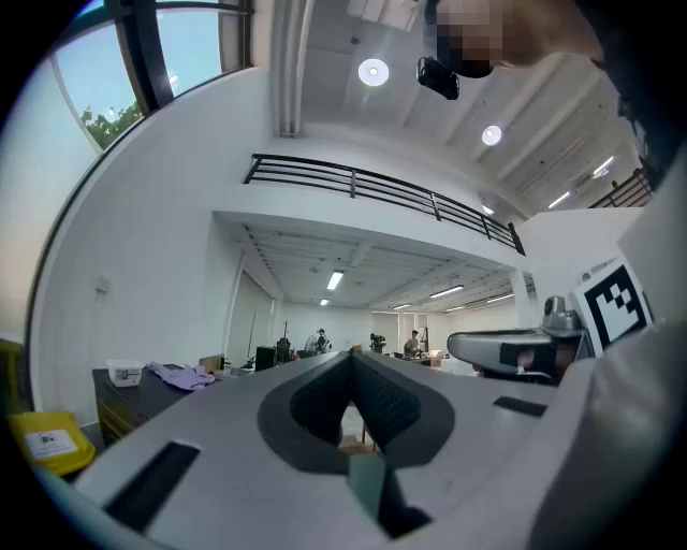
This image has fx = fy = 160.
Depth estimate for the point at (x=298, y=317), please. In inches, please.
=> Approximately 236.6 in
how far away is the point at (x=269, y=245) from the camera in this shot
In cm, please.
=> Approximately 281.0 cm
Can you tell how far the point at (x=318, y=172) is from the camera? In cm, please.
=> Approximately 223.2 cm
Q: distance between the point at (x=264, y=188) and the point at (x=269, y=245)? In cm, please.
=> Approximately 125.9 cm
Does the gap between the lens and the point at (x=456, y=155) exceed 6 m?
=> No
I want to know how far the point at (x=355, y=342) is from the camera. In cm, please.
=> Approximately 603.9 cm
